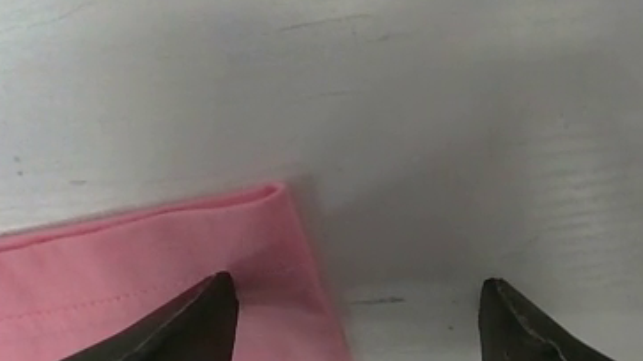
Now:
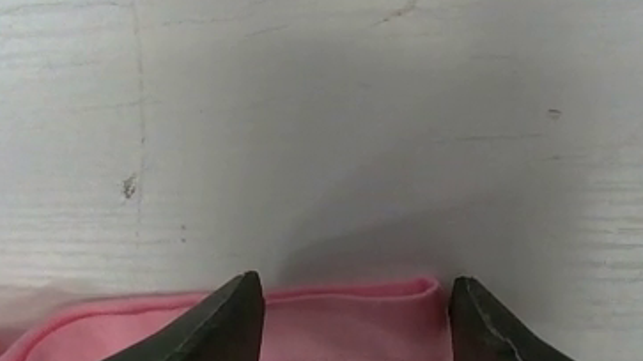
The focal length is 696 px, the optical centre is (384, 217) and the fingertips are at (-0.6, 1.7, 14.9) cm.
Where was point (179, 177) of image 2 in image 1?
[3, 105]
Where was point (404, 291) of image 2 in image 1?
[249, 198]
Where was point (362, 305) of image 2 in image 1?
[207, 218]
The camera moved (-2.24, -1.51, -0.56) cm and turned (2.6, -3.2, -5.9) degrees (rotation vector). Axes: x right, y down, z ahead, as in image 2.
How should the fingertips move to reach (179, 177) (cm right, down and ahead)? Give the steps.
Match in image 1: (3, 105)
Lens distortion: small
Without the rotation = (3, 105) rotated by (-2.6, 3.2, 5.9) degrees = (66, 105)
Shift in x = 66 − 179 = -113 px
Pixels from centre = 66 − 384 = -318 px
Depth = (focal length × move right − pixels from centre × move ahead) / shift = (696 × (-2.24) − (-318) × (-0.56)) / (-113) = (-1559.04 − 178.08) / (-113) = -1737.12 / (-113) = 15.4 cm
Right of the camera = (x − centre x) × depth / focal length = (179 − 384) × 15.4 / 696 = -4.5 cm
Down from the camera = (y − centre y) × depth / focal length = (177 − 217) × 15.4 / 696 = -0.9 cm
From the fingertips = (right, down, depth) − fingertips = (-4.5, -0.9, 15.4) − (-0.6, 1.7, 14.9) = (-3.9, -2.6, 0.5) cm
Between the fingers? no
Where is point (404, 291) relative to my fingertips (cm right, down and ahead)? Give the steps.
Match in image 1: (249, 198)
Lens distortion: small
Without the rotation = (249, 198) rotated by (-2.6, 3.2, 5.9) degrees = (290, 218)
Shift in x = 290 − 404 = -114 px
Pixels from centre = 290 − 384 = -94 px
Depth = (focal length × move right − pixels from centre × move ahead) / shift = (696 × (-2.24) − (-94) × (-0.56)) / (-114) = (-1559.04 − 52.64) / (-114) = -1611.68 / (-114) = 14.1 cm
Right of the camera = (x − centre x) × depth / focal length = (404 − 384) × 14.1 / 696 = 0.4 cm
Down from the camera = (y − centre y) × depth / focal length = (291 − 217) × 14.1 / 696 = 1.5 cm
From the fingertips = (right, down, depth) − fingertips = (0.4, 1.5, 14.1) − (-0.6, 1.7, 14.9) = (1.0, -0.2, -0.8) cm
Between the fingers? yes
